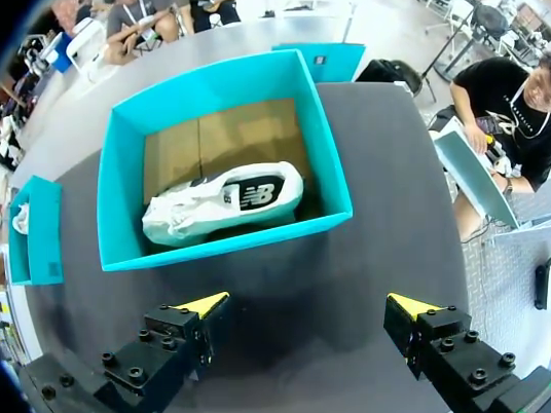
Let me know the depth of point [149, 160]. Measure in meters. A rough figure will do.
0.42 m
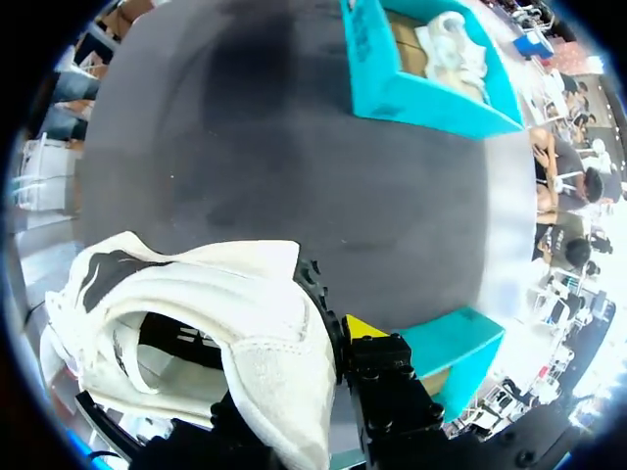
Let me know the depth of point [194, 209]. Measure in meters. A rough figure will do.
0.27 m
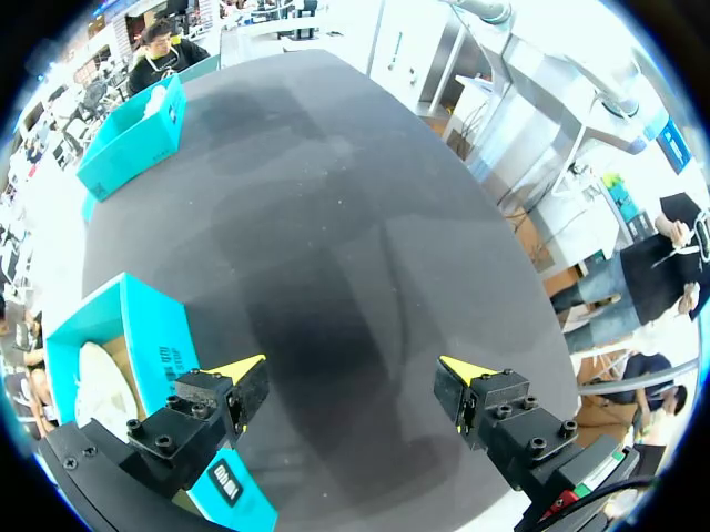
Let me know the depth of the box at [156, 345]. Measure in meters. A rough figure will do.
0.19 m
